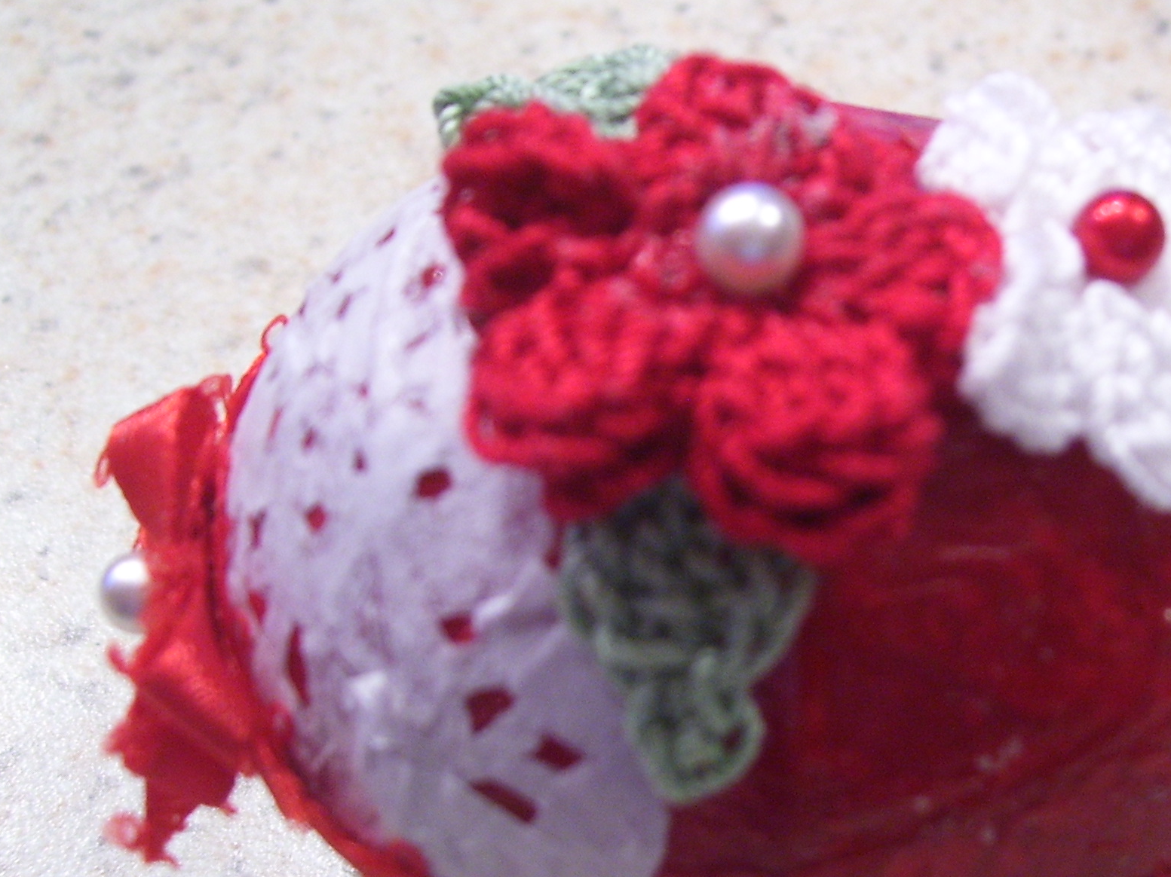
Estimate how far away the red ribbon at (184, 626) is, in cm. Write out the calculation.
Endpoints: (153, 404), (165, 860)
Physical size ≈ 3.4 cm
Size in pixels = sqrt((165 - 153)^2 + (860 - 404)^2) = 456 px
Focal length ≈ 2080 px
Depth = focal length * physical size / size in pixels = 2080 * 3.4 / 456 = 15.5 cm
